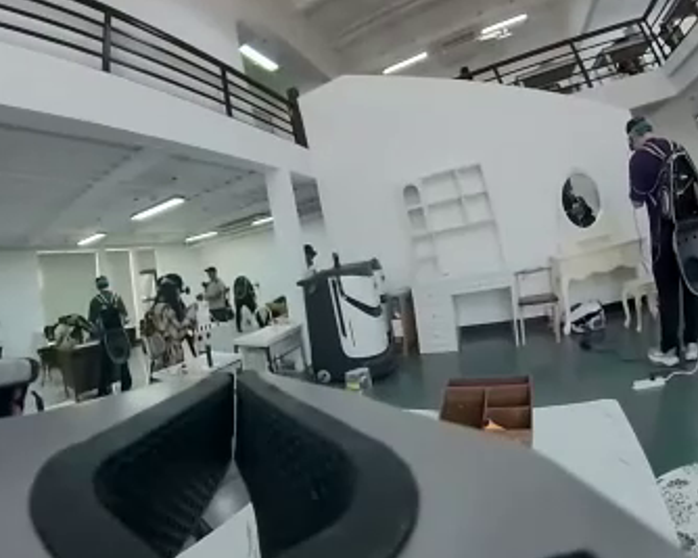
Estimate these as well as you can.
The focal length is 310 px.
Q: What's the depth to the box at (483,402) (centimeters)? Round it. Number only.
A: 71
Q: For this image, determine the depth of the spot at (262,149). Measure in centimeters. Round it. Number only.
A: 312
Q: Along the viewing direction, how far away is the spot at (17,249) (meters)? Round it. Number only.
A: 3.82
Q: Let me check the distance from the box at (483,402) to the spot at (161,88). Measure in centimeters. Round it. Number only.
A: 321
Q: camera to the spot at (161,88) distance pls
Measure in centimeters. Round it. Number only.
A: 223
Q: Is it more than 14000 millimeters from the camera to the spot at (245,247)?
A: no
